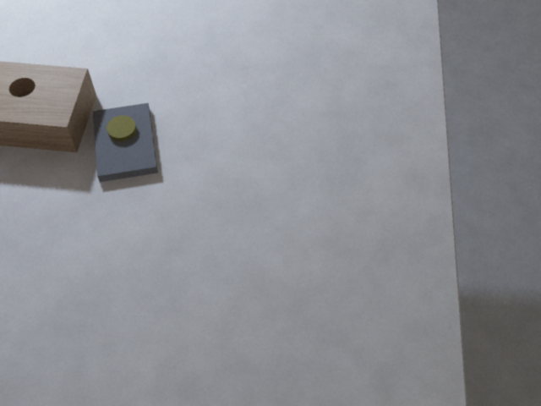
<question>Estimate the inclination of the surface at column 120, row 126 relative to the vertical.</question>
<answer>90°</answer>
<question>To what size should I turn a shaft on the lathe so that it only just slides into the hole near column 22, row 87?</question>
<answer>0.033 metres</answer>
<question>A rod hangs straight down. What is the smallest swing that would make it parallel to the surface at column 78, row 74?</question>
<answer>90°</answer>
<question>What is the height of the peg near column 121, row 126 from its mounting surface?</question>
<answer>0.008 metres</answer>
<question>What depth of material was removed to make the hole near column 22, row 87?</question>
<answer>0.026 metres</answer>
